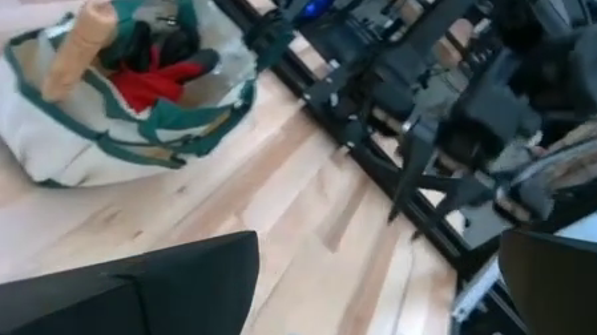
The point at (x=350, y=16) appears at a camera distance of 304.6cm.
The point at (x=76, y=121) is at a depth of 31.9cm.
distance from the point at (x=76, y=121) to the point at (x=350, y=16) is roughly 296.4cm
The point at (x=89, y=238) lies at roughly 39.0cm from the camera.
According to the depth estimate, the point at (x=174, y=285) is 7.5cm from the camera.
